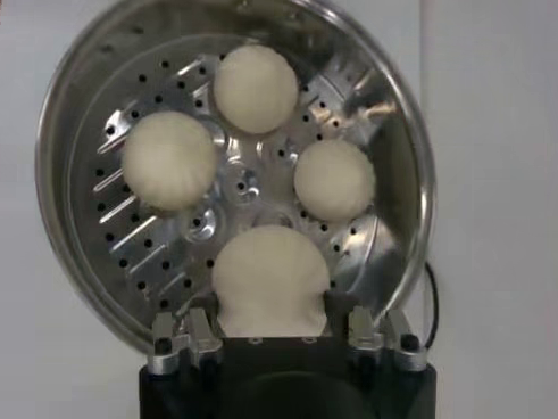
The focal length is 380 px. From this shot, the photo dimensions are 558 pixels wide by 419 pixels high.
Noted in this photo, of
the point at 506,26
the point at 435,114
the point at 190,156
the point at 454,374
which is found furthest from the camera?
the point at 506,26

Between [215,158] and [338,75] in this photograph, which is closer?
[215,158]

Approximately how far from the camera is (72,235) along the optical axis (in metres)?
0.254

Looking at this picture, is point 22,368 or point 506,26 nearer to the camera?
point 22,368

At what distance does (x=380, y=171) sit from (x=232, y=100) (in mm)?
149

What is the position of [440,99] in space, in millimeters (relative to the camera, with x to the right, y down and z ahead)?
(249, -169, 597)

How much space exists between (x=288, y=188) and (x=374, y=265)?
10.4 cm

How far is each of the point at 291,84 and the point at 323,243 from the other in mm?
141

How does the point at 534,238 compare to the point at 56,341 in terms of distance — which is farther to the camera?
the point at 534,238

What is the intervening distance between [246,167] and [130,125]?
0.337ft

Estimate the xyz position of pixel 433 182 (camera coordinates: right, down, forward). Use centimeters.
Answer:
(12.6, -2.2, 31.5)

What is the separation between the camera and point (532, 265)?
601 mm

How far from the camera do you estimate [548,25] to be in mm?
704

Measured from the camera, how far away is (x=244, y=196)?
0.328m

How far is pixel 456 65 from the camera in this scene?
61.4 centimetres

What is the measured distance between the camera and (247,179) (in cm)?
33.2

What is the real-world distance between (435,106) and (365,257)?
0.351 metres

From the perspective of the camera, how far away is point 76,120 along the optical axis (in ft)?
0.920

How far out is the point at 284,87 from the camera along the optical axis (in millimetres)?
314

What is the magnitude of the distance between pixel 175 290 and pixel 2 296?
234 mm

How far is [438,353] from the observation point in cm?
52.6

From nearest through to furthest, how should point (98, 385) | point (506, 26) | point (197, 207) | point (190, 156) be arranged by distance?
point (190, 156), point (197, 207), point (98, 385), point (506, 26)

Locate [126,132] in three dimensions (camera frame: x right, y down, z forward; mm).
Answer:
(-125, -63, 301)
